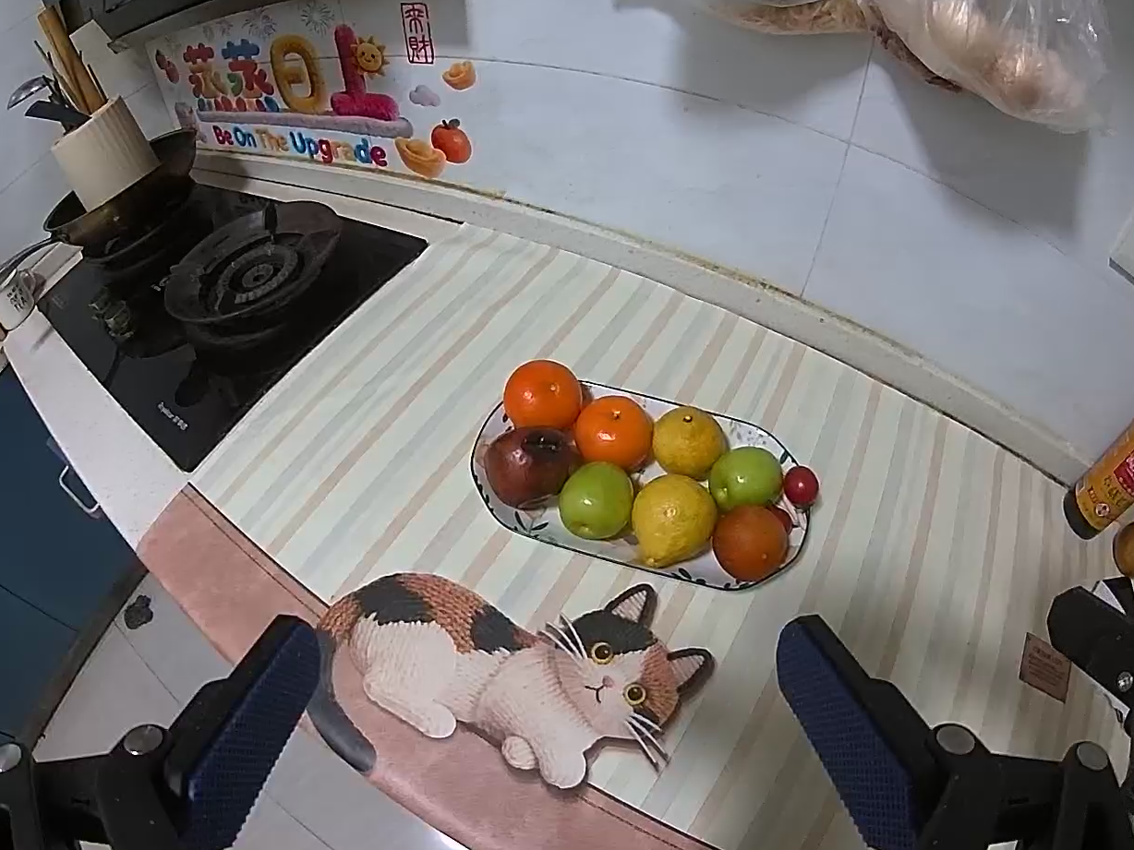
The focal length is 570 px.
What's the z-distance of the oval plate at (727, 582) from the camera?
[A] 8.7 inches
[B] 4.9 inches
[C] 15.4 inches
C
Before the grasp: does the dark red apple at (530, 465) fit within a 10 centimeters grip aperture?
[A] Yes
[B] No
A
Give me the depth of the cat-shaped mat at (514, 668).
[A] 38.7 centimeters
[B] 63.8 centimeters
A
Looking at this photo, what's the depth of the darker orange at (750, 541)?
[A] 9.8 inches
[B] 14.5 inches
B
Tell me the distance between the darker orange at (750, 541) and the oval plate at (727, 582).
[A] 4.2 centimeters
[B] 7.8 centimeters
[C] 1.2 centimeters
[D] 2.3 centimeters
A
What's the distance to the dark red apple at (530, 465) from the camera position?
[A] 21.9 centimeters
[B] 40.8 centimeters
B
